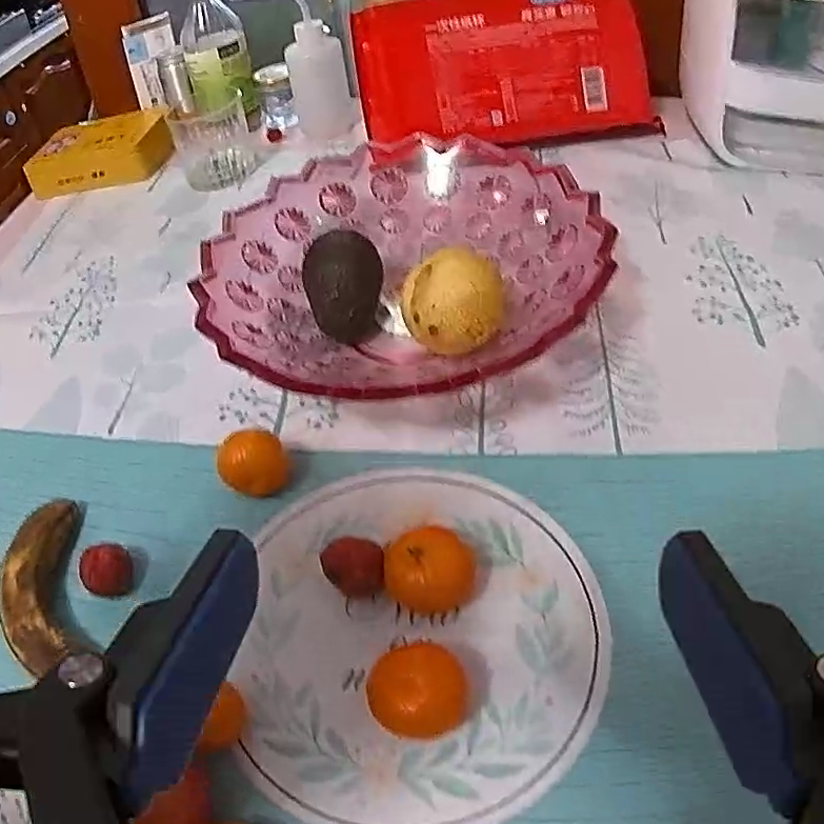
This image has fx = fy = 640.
- The white plate at column 535, row 645 is how far from the camera?
- Approximately 0.291 m.
- Can you tell whether the dark avocado at column 341, row 265 is broader than 0.03 m? Yes or no?
- Yes.
- How far away from the viewer does the dark avocado at column 341, row 265 sit?
- The depth is 0.417 m.
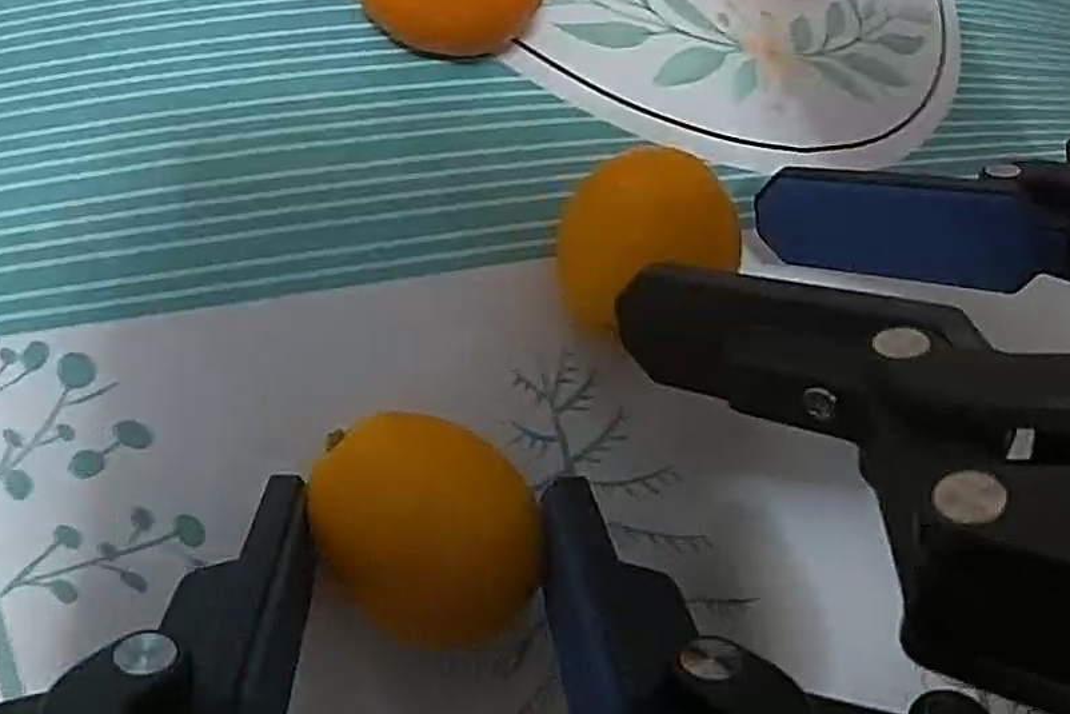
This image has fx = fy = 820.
- The yellow fruit at column 422, row 521 is how far from the camera?
- Approximately 0.104 m.
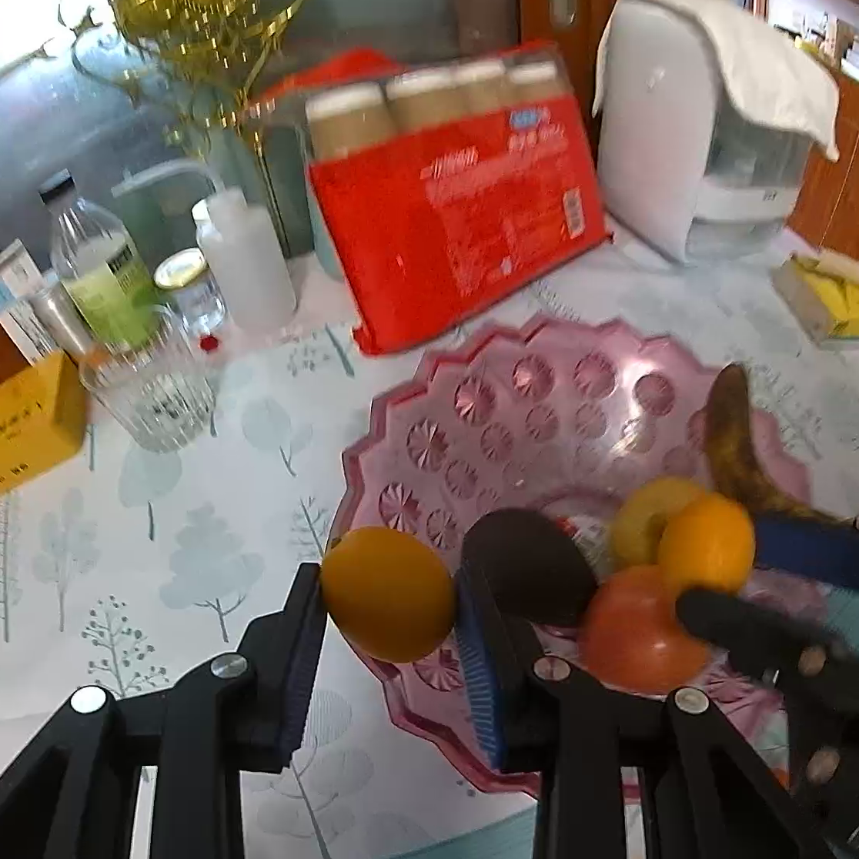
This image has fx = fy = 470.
- The yellow fruit at column 386, row 589 is how far from the camera?
- Approximately 0.104 m.
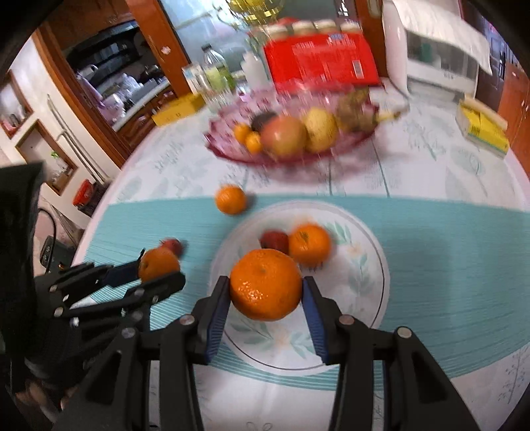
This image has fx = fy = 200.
- The yellow carton at column 186, row 105 is how far from the camera?
- Approximately 0.516 m.
